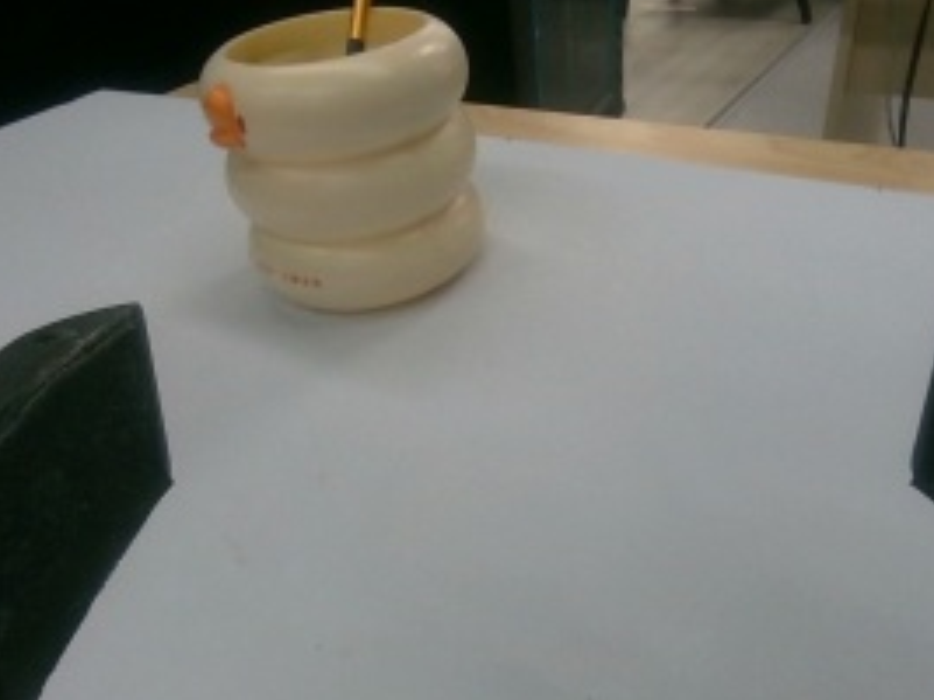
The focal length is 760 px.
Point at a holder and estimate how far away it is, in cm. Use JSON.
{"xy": [344, 180], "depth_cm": 27.4}
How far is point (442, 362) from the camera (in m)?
0.280
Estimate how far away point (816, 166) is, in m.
0.425
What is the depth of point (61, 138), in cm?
54.9
